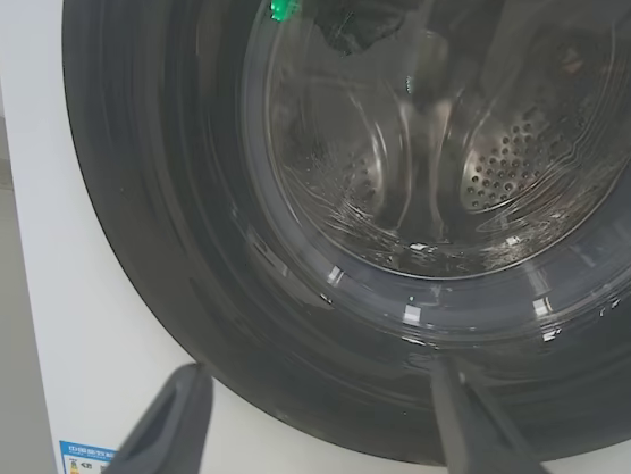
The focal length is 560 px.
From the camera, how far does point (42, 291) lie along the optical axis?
1.376 feet

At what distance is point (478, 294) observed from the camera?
0.428 meters

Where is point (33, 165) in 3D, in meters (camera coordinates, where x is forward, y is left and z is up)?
(0.373, 0.183, 0.046)

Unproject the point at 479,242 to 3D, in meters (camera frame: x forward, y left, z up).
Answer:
(0.416, -0.123, -0.004)

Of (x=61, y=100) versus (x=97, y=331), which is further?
(x=97, y=331)

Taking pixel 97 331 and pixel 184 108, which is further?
pixel 97 331

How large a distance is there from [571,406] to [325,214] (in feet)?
0.729

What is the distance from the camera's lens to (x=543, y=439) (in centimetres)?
38.9

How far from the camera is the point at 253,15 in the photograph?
0.327 metres

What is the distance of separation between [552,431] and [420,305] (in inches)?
5.17

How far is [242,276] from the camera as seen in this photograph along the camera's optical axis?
38.3 centimetres

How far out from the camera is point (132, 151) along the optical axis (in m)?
0.338

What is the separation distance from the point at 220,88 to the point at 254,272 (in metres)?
0.122

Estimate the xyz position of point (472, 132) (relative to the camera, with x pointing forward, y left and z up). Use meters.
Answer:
(0.382, -0.107, 0.071)

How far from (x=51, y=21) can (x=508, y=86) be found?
0.279 m

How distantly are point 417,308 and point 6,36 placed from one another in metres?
0.325

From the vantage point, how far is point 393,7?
344 mm

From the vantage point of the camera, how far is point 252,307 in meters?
0.387

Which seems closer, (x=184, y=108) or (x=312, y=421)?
(x=184, y=108)

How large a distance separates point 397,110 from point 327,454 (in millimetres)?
292

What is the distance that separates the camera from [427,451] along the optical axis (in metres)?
0.410
